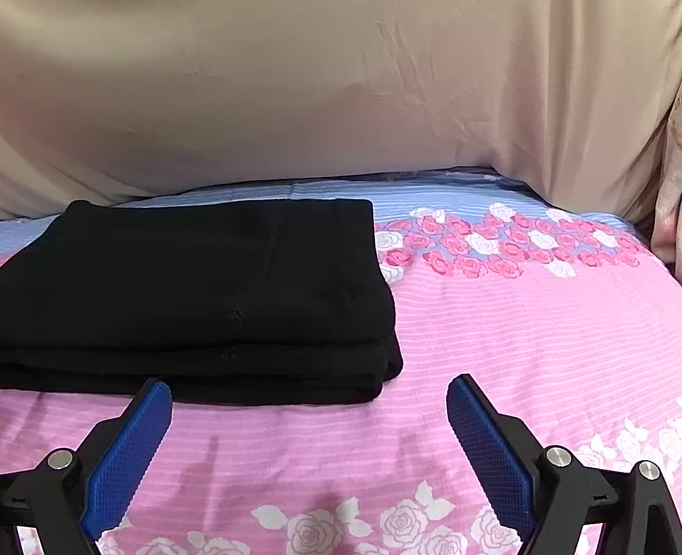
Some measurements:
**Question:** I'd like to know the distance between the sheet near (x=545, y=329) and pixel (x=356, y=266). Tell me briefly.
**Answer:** The direct distance between the sheet near (x=545, y=329) and pixel (x=356, y=266) works out to 16.4 centimetres.

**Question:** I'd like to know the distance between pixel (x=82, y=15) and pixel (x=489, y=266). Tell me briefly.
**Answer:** The direct distance between pixel (x=82, y=15) and pixel (x=489, y=266) works out to 45.6 centimetres.

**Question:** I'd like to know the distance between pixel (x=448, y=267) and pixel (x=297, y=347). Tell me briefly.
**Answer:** The direct distance between pixel (x=448, y=267) and pixel (x=297, y=347) works out to 19.5 centimetres.

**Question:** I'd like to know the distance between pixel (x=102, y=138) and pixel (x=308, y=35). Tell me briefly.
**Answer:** The direct distance between pixel (x=102, y=138) and pixel (x=308, y=35) works out to 25.4 centimetres.

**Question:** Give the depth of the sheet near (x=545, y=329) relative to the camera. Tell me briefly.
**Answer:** The sheet near (x=545, y=329) lies at roughly 25.6 centimetres from the camera.

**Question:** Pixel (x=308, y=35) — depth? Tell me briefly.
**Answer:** Along the camera's viewing axis, pixel (x=308, y=35) is 28.4 centimetres out.

